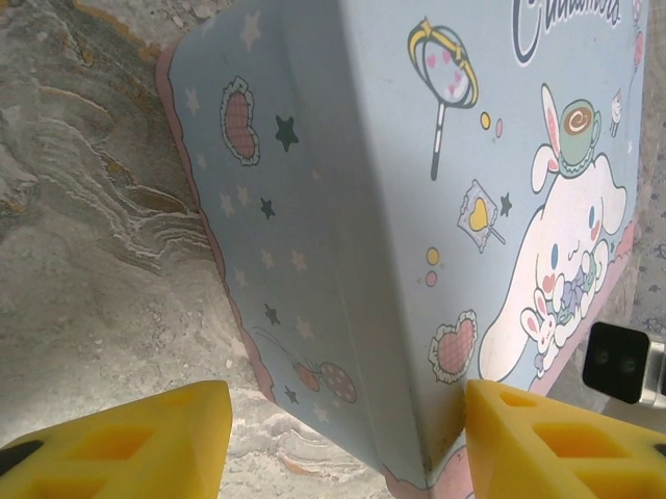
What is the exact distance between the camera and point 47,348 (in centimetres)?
9.8

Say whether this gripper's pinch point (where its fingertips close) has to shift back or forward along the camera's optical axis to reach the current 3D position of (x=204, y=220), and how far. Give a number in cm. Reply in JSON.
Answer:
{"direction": "forward", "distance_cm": 2.4}

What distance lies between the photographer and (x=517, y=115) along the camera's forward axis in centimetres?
8.9

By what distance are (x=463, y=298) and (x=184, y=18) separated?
0.334 feet

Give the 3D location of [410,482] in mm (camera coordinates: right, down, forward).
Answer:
(17, 50, 86)

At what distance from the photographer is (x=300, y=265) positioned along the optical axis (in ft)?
0.280

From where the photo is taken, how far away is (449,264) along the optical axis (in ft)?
0.253

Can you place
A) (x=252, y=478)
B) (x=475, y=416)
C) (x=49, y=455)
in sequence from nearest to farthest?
(x=49, y=455) → (x=475, y=416) → (x=252, y=478)

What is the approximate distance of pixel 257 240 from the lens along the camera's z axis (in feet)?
0.312

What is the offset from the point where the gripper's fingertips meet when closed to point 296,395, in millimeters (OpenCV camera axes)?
(-12, 7, 23)

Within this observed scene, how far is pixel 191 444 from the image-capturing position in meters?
0.073

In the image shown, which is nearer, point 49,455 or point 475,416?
point 49,455

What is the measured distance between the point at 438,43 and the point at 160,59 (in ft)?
0.232

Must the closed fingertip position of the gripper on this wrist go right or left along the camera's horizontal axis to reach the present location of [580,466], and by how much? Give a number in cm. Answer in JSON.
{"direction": "right", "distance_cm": 3.4}

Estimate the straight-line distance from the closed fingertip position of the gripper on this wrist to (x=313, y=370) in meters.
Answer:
0.010

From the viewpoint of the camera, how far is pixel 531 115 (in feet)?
0.305

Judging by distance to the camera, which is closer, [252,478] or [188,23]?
[188,23]

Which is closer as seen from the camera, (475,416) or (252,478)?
(475,416)

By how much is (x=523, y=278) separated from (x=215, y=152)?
8.1 centimetres

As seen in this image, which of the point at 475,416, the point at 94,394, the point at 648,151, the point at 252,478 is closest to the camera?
the point at 475,416

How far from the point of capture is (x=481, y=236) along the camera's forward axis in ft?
0.278

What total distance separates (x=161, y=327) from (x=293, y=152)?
7.3cm

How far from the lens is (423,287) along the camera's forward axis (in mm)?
72

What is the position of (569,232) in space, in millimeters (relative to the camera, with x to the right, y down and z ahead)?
(72, -5, 122)

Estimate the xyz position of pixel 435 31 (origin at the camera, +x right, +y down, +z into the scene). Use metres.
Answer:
(0.017, -0.036, 0.066)

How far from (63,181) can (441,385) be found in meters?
0.096

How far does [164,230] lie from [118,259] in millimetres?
14
